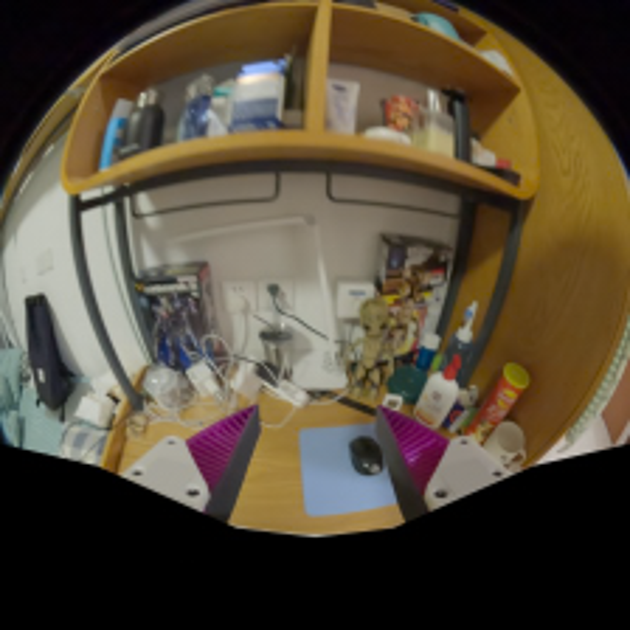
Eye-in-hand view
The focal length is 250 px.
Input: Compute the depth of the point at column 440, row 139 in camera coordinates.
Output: 23.3 cm
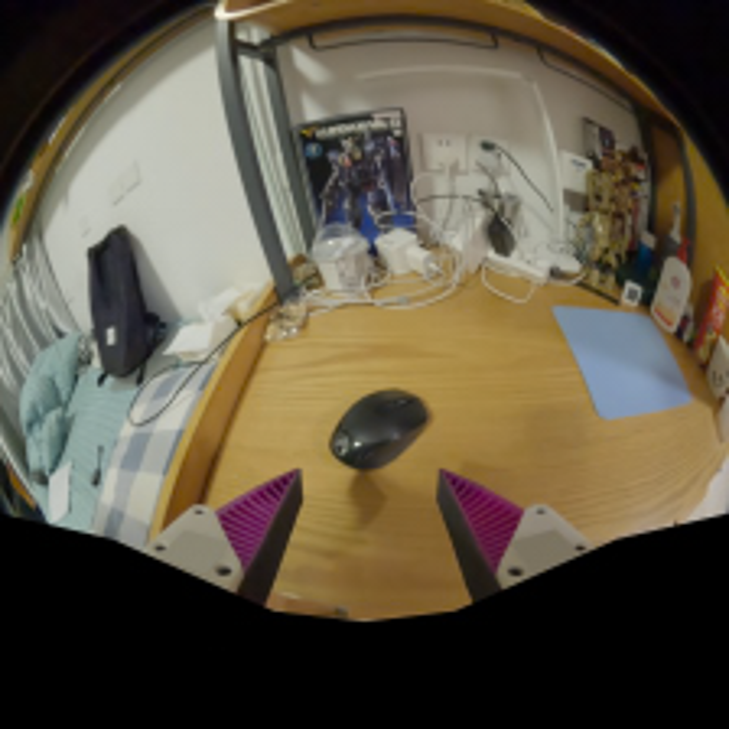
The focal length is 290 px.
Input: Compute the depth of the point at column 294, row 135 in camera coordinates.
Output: 37.9 cm
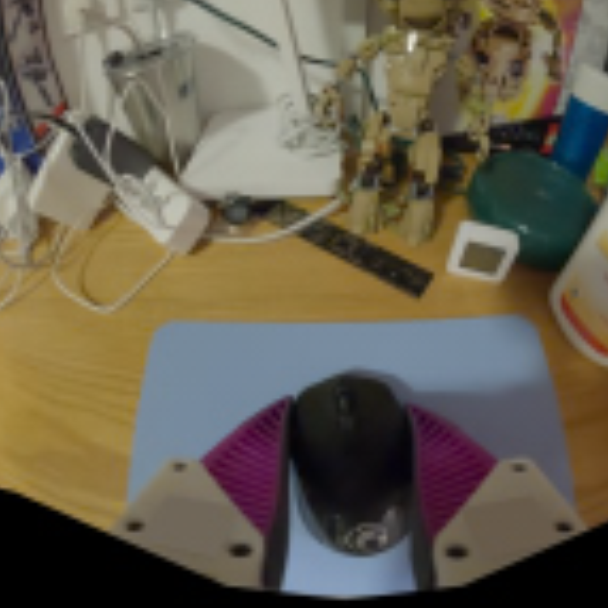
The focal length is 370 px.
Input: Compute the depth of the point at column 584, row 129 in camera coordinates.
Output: 23.0 cm
